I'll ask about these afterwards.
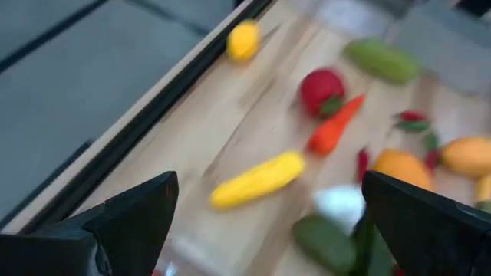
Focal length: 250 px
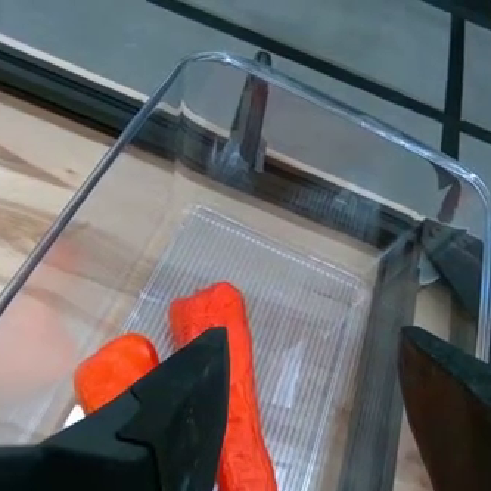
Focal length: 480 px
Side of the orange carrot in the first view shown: right.
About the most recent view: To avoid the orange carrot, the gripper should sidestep right.
